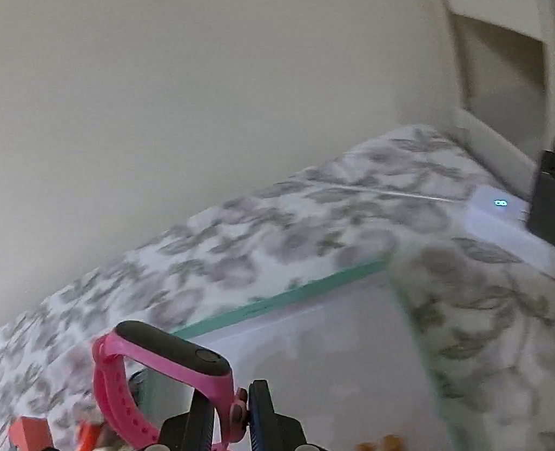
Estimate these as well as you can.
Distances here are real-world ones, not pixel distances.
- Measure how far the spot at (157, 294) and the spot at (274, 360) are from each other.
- about 18.9 centimetres
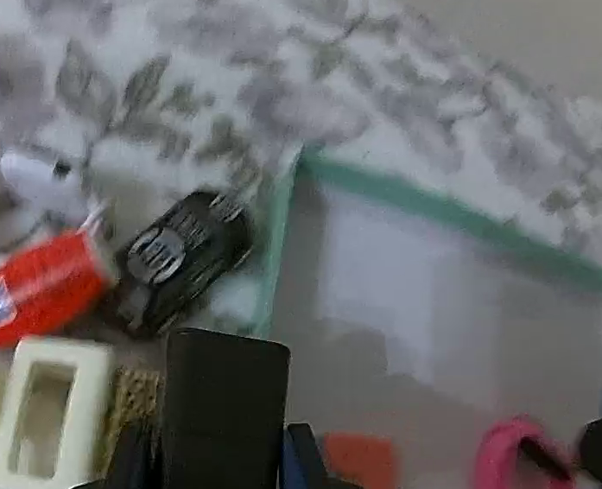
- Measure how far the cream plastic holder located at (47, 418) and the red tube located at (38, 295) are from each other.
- about 3.9 centimetres
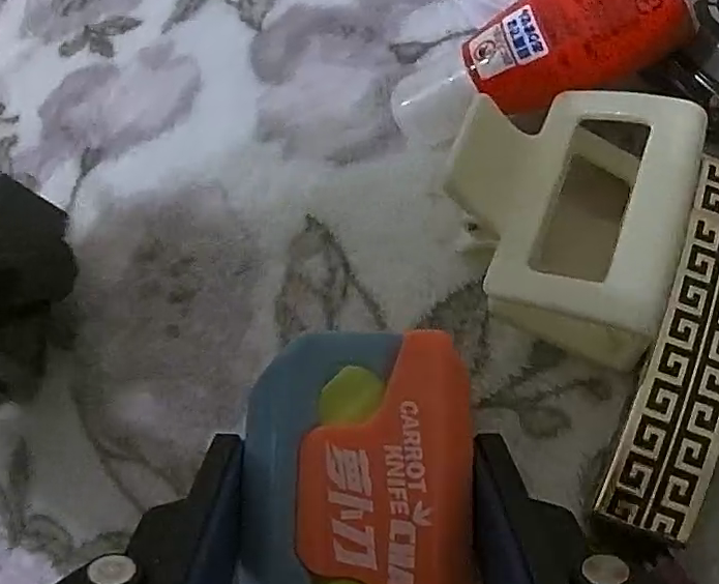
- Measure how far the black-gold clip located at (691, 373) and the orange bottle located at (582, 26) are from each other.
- about 7.4 centimetres
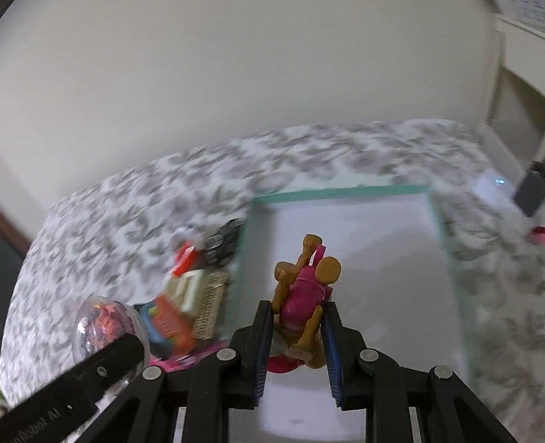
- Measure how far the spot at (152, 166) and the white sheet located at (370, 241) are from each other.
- about 49.3 centimetres
